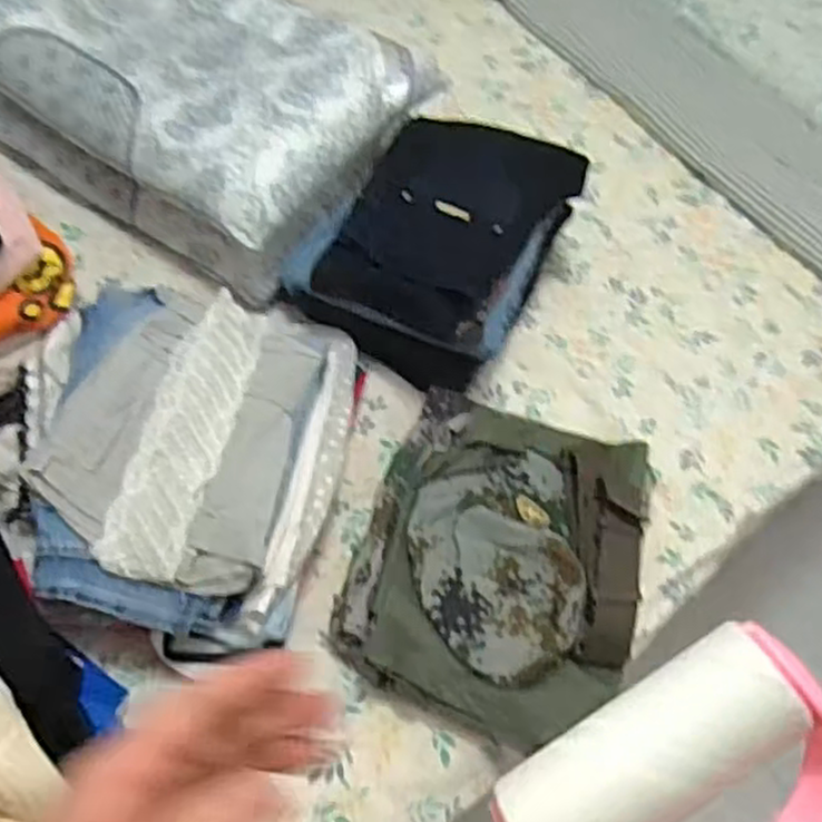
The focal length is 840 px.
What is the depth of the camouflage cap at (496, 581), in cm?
88.3
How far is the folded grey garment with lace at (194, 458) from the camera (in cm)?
85.3
